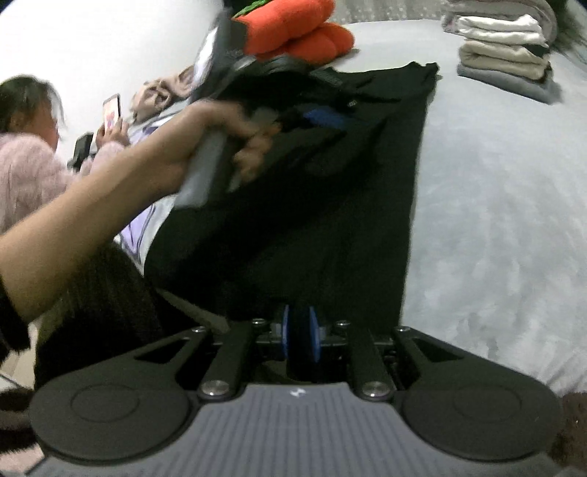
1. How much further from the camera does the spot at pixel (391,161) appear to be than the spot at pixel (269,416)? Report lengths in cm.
Something like 20.9 cm.
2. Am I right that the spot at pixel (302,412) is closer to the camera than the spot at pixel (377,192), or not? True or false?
True.
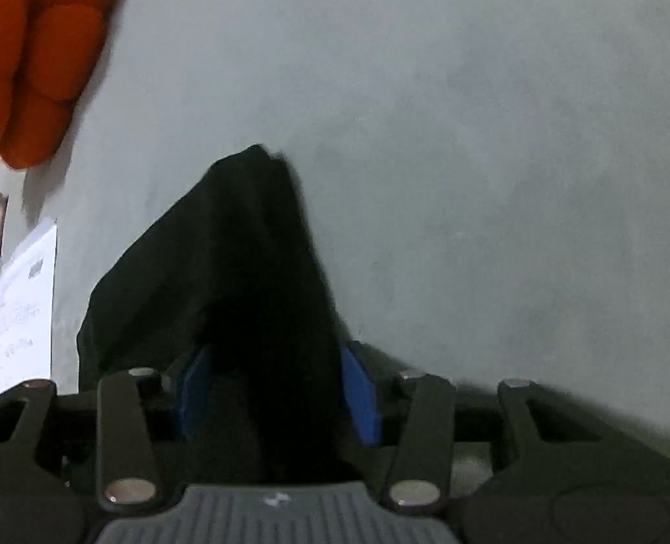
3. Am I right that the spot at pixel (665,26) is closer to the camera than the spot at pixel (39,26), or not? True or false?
True.
